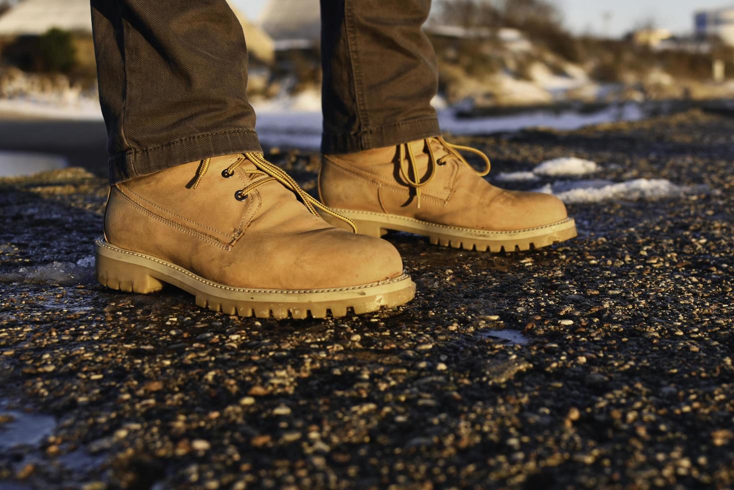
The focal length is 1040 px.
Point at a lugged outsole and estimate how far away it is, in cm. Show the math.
Pixel: (240, 298)
Edges: (98, 272), (408, 300)
Size in the image = sqrt((408 - 98)^2 + (300 - 272)^2) = 311 px
Real size ≈ 28.0 cm
Depth = focal length * real size / size in the image = 1040 * 28.0 / 311 = 93.6 cm
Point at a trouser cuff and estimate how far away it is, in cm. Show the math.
Pixel: (180, 153)
Edges: (109, 169), (256, 135)
Size in the image = sqrt((256 - 109)^2 + (169 - 135)^2) = 151 px
Real size ≈ 13.9 cm
Depth = focal length * real size / size in the image = 1040 * 13.9 / 151 = 95.7 cm
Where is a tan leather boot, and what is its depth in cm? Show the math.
Pixel: (242, 244)
Edges: (106, 215), (414, 283)
Size in the image = sqrt((414 - 106)^2 + (283 - 215)^2) = 315 px
Real size ≈ 29.2 cm
Depth = focal length * real size / size in the image = 1040 * 29.2 / 315 = 96.4 cm
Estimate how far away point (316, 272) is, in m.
0.916
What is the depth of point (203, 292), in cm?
94.5
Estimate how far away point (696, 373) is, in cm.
80.8
